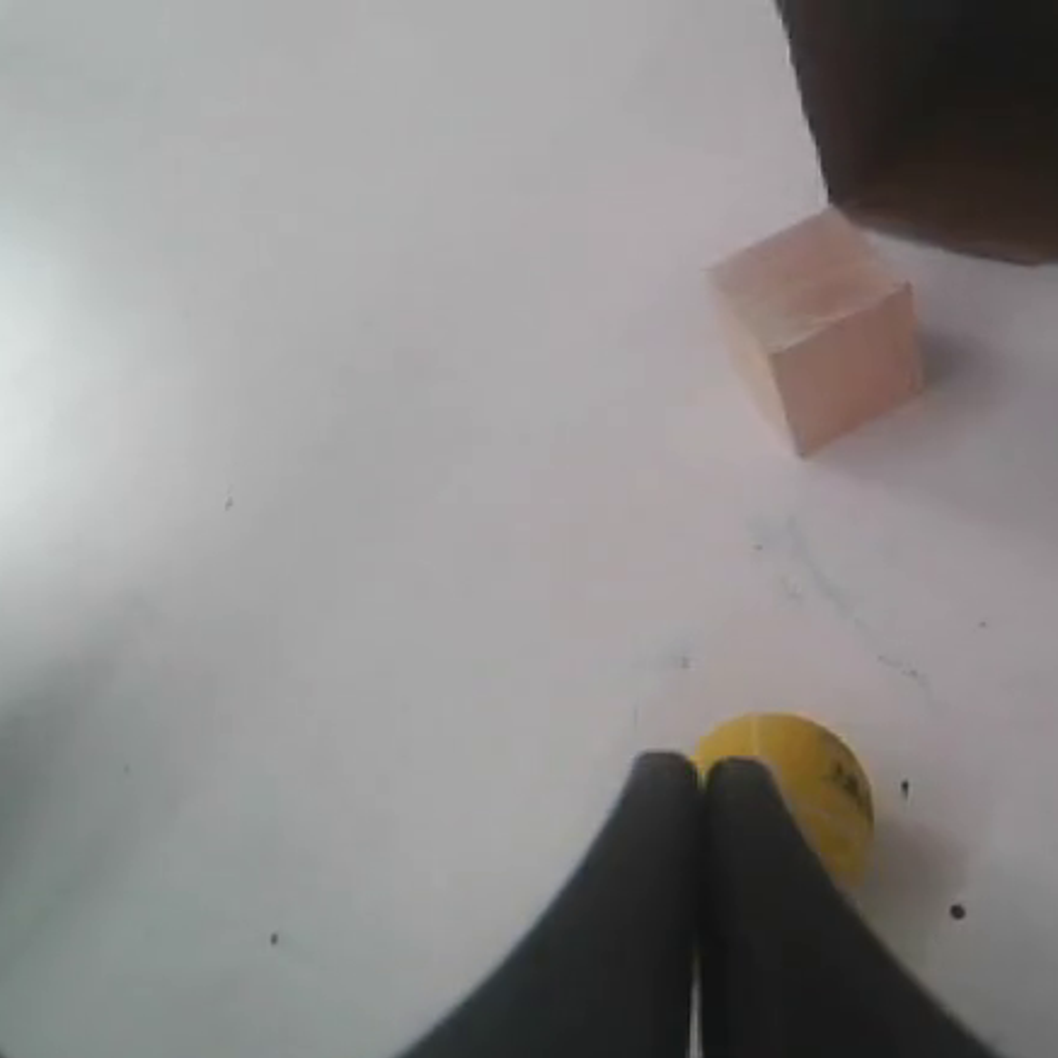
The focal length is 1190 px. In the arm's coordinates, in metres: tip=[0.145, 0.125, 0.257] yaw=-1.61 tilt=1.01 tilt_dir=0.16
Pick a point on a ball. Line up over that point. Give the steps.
Ball: pixel (812, 778)
Going straight down, the gripper lands: below the picture
Offset right in the picture ≈ -0.026 m
Offset up in the picture ≈ 0.095 m
Picture right, in the arm's axes = (cos(yaw), sin(yaw)) = (cos(-1.61), sin(-1.61)) = (-0.039, -0.999)
Picture up, in the arm's axes = (-sin(yaw), cos(yaw)) = (0.999, -0.039)
Move = offset right × picture right + offset up × picture up = -0.026 × (-0.039, -0.999) + 0.095 × (0.999, -0.039) = (0.096, 0.022) m
New position = tip + move = (0.145, 0.125) + (0.096, 0.022) = (0.241, 0.147) m
Distance to move = √(0.096² + 0.022²) = 0.098 m
Lined up before the move (within 0.02 m)? 0.098 ≥ 0.02, so no
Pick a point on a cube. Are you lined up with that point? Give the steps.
Cube: pixel (817, 325)
Going straight down, the gripper lands: below the picture
Offset right in the picture ≈ -0.015 m
Offset up in the picture ≈ 0.268 m
Picture right, in the arm's axes = (cos(yaw), sin(yaw)) = (cos(-1.61), sin(-1.61)) = (-0.039, -0.999)
Picture up, in the arm's axes = (-sin(yaw), cos(yaw)) = (0.999, -0.039)
Move = offset right × picture right + offset up × picture up = -0.015 × (-0.039, -0.999) + 0.268 × (0.999, -0.039) = (0.268, 0.005) m
New position = tip + move = (0.145, 0.125) + (0.268, 0.005) = (0.413, 0.130) m
Distance to move = √(0.268² + 0.005²) = 0.268 m
Lined up (within 0.02 m)? 0.268 ≥ 0.02, so no
